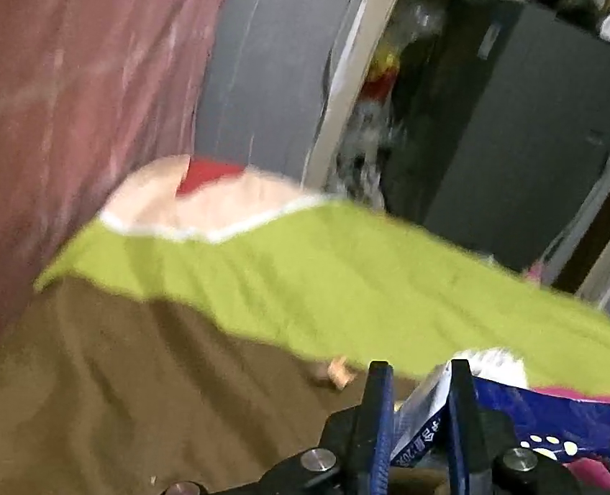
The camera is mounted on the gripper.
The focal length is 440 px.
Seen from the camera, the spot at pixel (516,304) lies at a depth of 32.9cm.
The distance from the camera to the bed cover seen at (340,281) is 30.3cm.
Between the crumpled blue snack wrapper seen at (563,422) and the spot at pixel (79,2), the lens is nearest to the crumpled blue snack wrapper seen at (563,422).
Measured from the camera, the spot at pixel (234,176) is 37.5cm away.
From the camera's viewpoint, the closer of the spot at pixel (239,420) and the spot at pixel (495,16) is the spot at pixel (239,420).
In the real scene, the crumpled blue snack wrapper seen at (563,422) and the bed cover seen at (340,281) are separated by 19.9cm, point to point.
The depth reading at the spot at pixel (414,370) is 25.4cm.
